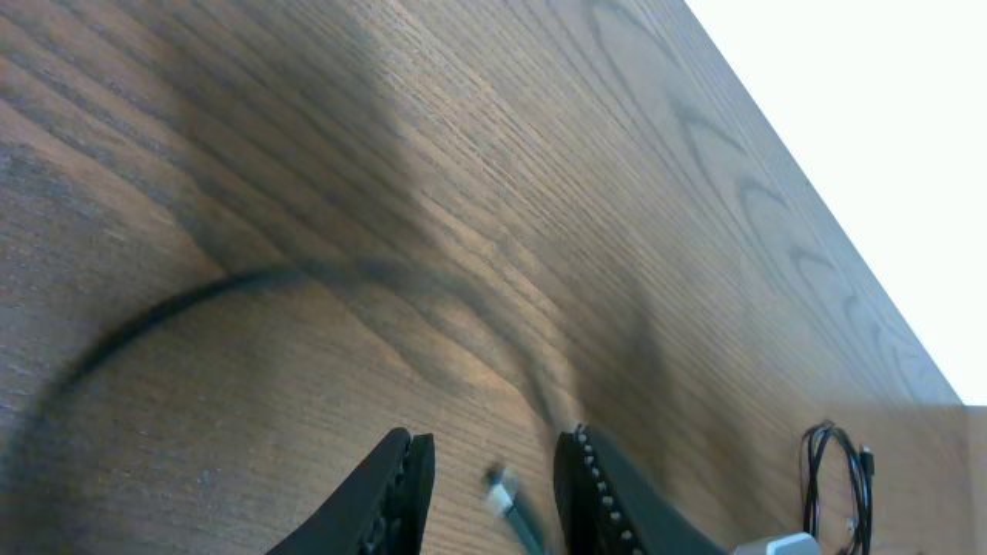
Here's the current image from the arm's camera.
Input: Move the end effector until it points at the wooden side board at [512, 154] — how far in each direction, sideways and vertical?
Output: 8 millimetres right, 18 millimetres up
Input: Moving forward 300 millimetres along where it's aimed, does the hand stay short of the wooden side board at [512, 154]? (yes/no)
Output: No
